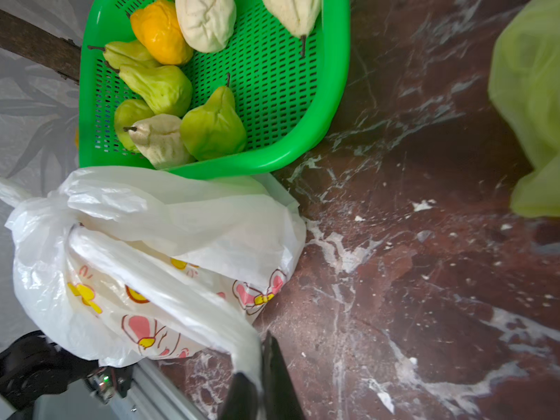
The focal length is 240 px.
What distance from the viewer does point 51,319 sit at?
0.144m

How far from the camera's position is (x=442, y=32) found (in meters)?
0.208

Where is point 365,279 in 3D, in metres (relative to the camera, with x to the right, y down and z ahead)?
(0.079, 0.061, 0.228)

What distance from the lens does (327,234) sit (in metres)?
0.247

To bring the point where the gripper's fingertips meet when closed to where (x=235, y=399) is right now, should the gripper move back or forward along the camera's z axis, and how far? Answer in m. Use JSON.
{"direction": "back", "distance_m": 0.031}

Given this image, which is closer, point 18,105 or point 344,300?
point 344,300

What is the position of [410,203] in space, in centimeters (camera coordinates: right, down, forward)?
(11.1, -0.5, 21.4)

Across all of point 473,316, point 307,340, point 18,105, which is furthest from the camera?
point 18,105

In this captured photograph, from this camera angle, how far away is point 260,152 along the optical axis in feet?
0.571

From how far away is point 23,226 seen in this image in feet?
0.433

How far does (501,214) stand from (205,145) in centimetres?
26.1

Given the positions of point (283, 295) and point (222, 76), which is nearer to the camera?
point (283, 295)

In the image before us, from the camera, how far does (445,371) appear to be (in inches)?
7.80

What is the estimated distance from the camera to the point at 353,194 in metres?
0.236

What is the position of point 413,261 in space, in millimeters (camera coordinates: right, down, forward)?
(112, 41, 211)

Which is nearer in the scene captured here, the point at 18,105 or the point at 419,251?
the point at 419,251

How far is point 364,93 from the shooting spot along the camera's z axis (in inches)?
9.21

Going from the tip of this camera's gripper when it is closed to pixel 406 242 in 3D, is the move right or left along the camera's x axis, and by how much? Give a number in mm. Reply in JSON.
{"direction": "right", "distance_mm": 116}

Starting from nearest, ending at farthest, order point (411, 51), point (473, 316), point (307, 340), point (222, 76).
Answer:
point (473, 316), point (411, 51), point (307, 340), point (222, 76)

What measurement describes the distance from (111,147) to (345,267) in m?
0.368

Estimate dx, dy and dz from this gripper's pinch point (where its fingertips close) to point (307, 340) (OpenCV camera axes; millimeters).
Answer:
(35, 77, 157)

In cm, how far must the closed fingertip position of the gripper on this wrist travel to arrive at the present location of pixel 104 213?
11.9

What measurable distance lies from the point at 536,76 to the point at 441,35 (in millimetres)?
90

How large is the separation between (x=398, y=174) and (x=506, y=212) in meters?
0.074

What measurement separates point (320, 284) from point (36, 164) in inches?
27.97

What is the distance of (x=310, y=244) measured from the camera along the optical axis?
0.834 feet

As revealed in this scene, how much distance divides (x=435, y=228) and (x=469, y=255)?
0.028 metres
